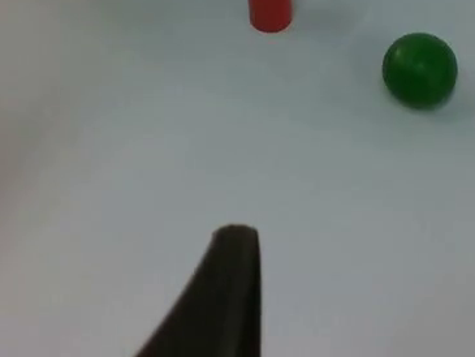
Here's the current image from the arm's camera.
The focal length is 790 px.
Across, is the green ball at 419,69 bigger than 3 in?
no
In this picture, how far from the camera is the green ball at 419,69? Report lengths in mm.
460
